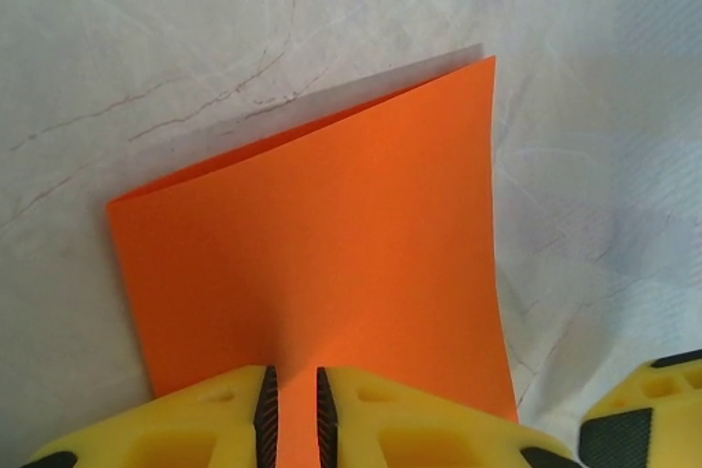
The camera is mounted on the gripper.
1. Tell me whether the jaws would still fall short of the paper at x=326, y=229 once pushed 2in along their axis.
no
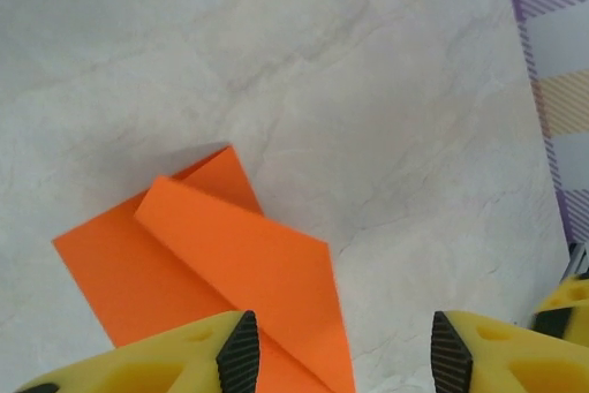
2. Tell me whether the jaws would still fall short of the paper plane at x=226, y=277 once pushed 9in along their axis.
no
